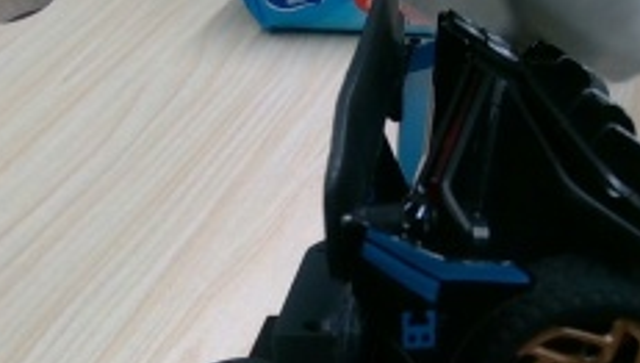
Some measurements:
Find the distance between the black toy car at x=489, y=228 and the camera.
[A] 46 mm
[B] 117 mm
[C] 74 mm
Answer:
[C] 74 mm
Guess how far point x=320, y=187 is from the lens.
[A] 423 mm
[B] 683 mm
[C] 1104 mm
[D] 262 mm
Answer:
[D] 262 mm
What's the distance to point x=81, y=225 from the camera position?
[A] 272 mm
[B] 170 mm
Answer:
[A] 272 mm
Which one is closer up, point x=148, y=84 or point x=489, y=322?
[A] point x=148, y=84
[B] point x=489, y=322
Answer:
[B] point x=489, y=322
